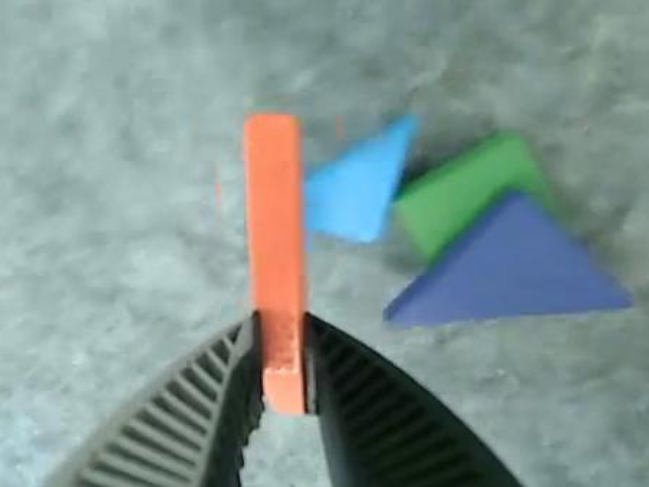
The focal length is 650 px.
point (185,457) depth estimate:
0.091 m
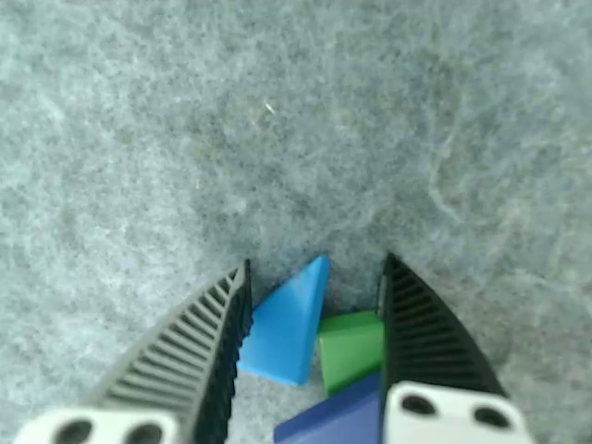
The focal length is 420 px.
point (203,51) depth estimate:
0.099 m
